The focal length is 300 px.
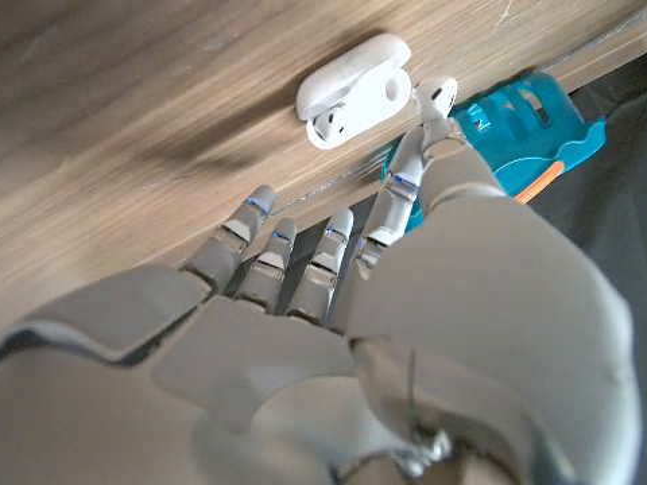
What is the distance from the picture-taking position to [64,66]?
9.2 cm

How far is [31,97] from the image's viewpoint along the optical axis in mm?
96

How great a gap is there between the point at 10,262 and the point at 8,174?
0.331 ft

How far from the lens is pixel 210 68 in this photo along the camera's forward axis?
4.68 inches

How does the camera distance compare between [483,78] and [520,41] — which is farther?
[483,78]

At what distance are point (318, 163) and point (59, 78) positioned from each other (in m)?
0.209

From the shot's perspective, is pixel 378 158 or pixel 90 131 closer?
pixel 90 131

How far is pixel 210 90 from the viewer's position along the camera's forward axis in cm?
13.1

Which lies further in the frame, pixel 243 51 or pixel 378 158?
pixel 378 158

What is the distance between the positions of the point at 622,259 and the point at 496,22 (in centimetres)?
66.5

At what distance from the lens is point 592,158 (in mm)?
620

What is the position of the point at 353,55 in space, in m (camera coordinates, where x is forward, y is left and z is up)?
(0.143, -0.014, 0.080)

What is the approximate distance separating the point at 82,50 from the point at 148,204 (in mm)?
122

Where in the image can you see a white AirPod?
(440, 94)

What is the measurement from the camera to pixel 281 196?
1.064 ft

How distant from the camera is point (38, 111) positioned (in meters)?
0.101

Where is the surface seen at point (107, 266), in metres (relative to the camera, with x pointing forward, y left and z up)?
(0.273, 0.199, -0.020)

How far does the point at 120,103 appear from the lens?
114mm
